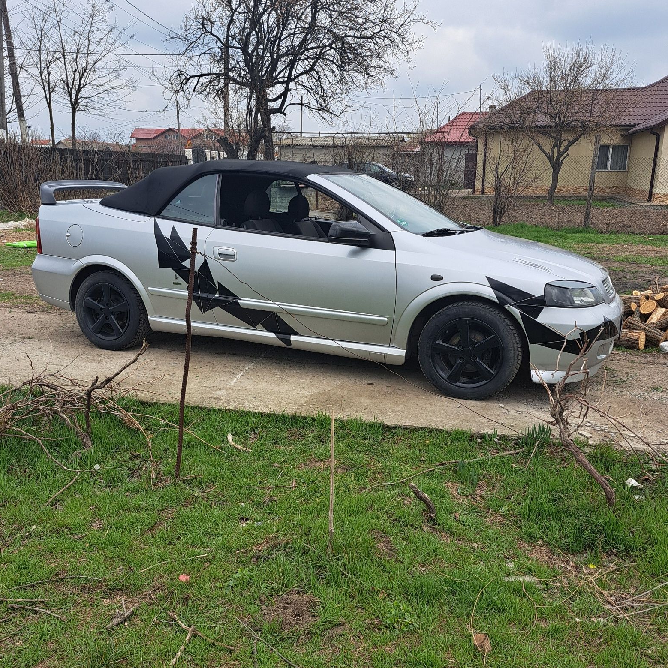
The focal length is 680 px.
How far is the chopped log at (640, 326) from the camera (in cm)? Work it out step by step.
Endpoints: (624, 320), (661, 340)
Actual size ≈ 38.2 cm
Size in the image = √((661 - 624)² + (340 - 320)²) = 42 px
Distance = focal length · actual size / size in the image = 680 · 38.2 / 42 = 618.5 cm
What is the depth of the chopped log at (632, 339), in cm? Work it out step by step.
Endpoints: (615, 341), (644, 345)
Actual size ≈ 27.2 cm
Size in the image = √((644 - 615)² + (345 - 341)²) = 29 px
Distance = focal length · actual size / size in the image = 680 · 27.2 / 29 = 637.8 cm
